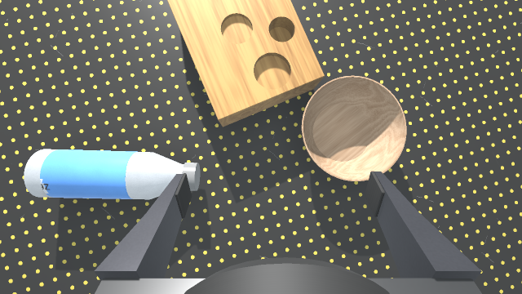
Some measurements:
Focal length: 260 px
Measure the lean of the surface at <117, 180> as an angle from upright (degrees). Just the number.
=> 81
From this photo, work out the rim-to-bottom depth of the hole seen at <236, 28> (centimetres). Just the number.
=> 0.5
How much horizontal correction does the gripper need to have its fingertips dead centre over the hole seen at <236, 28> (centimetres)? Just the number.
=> 15.4
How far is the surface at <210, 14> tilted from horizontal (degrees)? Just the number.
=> 0
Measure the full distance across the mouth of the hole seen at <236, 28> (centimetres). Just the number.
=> 3.3
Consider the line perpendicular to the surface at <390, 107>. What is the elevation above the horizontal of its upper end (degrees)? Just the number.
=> 19
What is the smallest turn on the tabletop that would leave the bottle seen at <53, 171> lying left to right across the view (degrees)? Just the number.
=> 2
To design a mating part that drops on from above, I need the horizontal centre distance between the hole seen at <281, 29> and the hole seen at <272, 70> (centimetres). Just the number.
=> 4.6
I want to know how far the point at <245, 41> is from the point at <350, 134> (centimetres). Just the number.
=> 16.1
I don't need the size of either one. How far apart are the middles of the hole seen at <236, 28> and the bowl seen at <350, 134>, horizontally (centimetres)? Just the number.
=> 16.1
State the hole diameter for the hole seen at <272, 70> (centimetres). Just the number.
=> 3.9
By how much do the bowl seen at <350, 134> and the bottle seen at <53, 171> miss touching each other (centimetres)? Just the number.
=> 11.5
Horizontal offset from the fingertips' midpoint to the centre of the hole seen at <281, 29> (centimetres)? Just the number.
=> 15.3
